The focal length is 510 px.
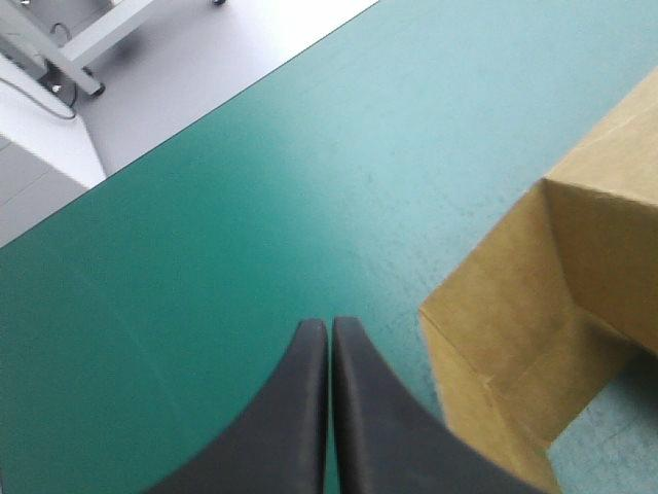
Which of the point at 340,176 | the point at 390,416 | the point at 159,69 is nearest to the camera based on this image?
the point at 390,416

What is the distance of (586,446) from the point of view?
0.36 meters

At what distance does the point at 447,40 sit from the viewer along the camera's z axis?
54.4 cm

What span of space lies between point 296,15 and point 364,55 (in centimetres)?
141.3

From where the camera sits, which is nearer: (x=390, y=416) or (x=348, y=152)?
(x=390, y=416)

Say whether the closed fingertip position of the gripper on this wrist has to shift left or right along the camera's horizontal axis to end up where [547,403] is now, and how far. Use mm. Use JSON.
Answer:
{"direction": "right", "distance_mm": 162}

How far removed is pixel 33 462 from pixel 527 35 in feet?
2.08

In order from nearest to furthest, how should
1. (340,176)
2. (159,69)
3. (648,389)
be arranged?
1. (648,389)
2. (340,176)
3. (159,69)

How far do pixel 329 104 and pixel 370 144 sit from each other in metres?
0.07

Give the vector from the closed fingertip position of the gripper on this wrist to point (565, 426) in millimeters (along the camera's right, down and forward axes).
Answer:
(173, 117, 252)

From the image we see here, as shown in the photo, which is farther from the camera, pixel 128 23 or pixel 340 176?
pixel 128 23

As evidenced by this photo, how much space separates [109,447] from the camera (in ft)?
1.53

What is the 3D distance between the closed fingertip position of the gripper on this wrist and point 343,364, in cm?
2.7

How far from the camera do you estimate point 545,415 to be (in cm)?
37.6

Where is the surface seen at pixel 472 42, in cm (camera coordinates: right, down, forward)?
(15.3, -18.6, 53.3)

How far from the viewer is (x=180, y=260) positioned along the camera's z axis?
1.741ft

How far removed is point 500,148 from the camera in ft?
1.56

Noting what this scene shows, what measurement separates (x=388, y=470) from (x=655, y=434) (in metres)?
0.38

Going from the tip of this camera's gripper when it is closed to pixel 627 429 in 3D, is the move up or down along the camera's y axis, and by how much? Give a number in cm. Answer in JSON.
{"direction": "down", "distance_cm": 11.4}

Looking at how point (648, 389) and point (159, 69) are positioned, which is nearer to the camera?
point (648, 389)

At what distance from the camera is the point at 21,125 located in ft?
4.62

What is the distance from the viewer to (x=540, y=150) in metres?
0.46

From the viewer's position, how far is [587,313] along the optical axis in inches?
15.00

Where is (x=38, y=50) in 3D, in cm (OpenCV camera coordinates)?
(-103.4, -61.8, 185.7)

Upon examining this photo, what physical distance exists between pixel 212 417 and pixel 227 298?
107 mm

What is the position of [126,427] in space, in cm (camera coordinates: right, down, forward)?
(-18.1, 18.9, 47.0)
